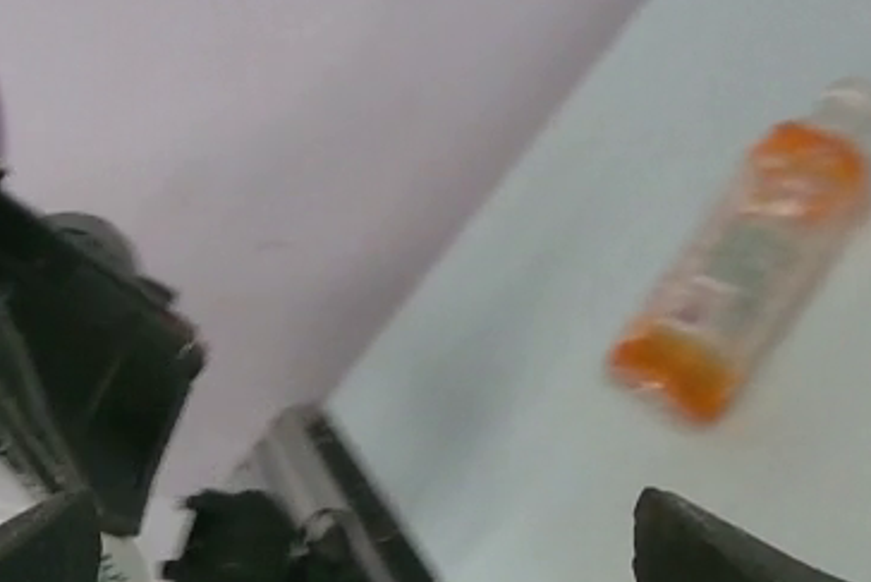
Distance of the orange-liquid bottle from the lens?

Somewhere near 19.8 inches.

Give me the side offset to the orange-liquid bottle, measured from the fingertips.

Roughly 8.0 inches to the right for the orange-liquid bottle.

